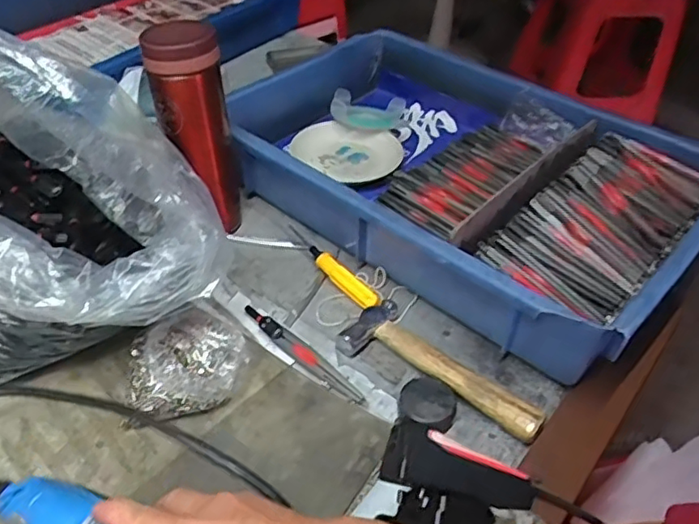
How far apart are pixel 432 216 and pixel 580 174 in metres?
0.133

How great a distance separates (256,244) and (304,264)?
54mm

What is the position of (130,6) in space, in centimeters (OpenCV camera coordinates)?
(-35.3, -41.3, 97.1)

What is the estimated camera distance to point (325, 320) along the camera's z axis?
51.8 cm

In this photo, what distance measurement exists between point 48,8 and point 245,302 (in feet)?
2.065

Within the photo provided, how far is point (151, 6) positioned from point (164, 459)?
2.635ft

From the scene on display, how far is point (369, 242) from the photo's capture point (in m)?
0.529

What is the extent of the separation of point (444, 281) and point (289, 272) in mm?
143

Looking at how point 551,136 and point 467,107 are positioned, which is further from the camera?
point 467,107

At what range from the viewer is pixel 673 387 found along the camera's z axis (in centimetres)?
121.3

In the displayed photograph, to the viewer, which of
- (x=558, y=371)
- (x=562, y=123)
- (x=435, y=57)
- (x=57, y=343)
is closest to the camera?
(x=57, y=343)

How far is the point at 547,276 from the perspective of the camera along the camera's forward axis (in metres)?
0.503

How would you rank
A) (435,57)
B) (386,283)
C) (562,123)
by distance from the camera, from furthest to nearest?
(435,57) → (562,123) → (386,283)

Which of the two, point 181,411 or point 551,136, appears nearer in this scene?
point 181,411

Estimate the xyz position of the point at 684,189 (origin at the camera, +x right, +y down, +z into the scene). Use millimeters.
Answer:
(308, -67, 592)

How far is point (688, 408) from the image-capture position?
1214 millimetres

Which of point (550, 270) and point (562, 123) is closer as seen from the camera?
point (550, 270)

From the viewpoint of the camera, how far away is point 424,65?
74.3 cm

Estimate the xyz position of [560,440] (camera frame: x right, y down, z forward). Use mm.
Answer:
(150, 127, 449)

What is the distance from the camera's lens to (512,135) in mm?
684

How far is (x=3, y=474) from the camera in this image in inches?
15.56

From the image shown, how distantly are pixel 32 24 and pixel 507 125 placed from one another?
66.7 centimetres

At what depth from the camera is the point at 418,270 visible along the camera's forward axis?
20.05 inches
